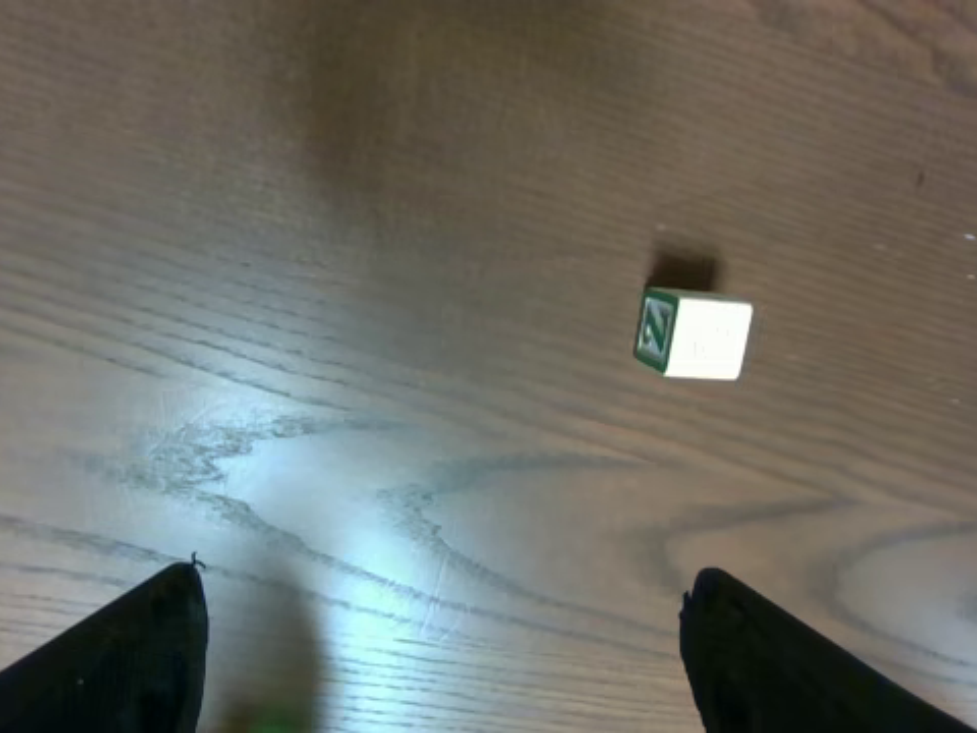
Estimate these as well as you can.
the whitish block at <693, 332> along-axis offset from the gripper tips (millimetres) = 151
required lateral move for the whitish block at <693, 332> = right
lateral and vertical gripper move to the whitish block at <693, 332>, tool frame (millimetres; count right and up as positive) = 90, -22
